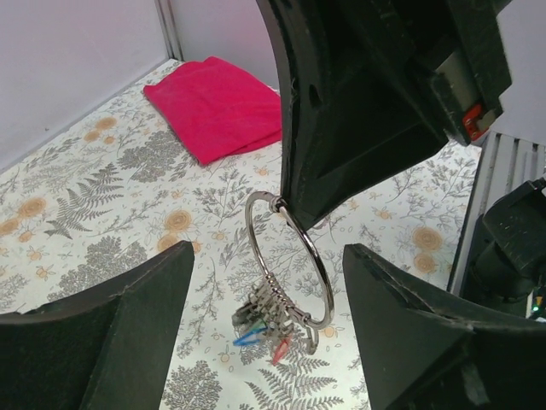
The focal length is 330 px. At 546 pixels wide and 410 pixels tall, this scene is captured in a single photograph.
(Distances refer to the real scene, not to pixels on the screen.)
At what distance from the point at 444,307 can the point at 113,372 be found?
0.080 metres

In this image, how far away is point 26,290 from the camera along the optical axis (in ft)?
1.387

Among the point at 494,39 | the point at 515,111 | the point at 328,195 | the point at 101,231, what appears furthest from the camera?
the point at 515,111

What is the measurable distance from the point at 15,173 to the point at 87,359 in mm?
643

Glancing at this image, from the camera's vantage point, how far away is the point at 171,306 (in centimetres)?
12.0

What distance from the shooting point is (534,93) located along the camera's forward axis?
1.747ft

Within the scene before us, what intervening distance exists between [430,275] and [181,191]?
38.0 cm

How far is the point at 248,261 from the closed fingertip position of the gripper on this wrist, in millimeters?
300

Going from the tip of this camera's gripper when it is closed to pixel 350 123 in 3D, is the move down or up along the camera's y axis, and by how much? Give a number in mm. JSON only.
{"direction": "up", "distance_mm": 52}

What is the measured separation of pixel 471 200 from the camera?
0.504 m

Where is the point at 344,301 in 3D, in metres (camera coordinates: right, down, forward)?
(0.085, 0.113, 0.406)

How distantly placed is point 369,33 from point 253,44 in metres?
0.701

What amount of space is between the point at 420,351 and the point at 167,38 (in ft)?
2.941

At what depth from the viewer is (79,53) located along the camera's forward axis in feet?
2.073

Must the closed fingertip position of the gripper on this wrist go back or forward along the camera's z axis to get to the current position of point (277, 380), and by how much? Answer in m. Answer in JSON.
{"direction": "forward", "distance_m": 0.203}

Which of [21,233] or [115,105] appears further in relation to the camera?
[115,105]

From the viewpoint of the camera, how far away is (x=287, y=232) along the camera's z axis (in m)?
0.472

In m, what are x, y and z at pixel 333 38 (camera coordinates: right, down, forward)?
(0.017, -0.051, 0.098)

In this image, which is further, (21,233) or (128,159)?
(128,159)

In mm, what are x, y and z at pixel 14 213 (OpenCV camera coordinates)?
(-402, 5, 505)

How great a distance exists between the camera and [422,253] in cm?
44.7

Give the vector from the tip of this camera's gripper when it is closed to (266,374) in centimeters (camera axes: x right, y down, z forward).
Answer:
(-0.5, 16.0, 20.8)

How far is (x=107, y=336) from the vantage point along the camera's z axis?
0.075 m

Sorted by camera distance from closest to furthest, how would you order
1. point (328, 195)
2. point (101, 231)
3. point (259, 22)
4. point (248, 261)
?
1. point (328, 195)
2. point (248, 261)
3. point (101, 231)
4. point (259, 22)

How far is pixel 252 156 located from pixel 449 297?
1.656 ft

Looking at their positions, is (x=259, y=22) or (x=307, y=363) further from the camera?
(x=259, y=22)

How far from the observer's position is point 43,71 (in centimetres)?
58.8
